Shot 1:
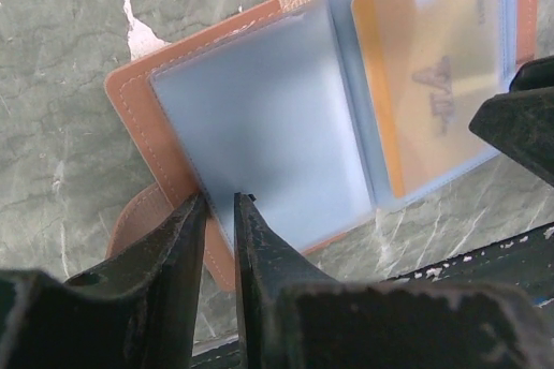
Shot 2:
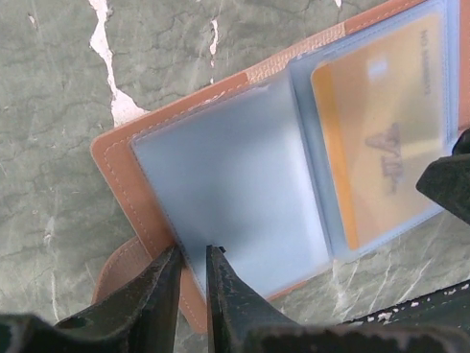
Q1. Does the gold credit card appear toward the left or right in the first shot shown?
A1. Right.

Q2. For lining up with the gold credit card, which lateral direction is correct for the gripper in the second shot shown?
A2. Right.

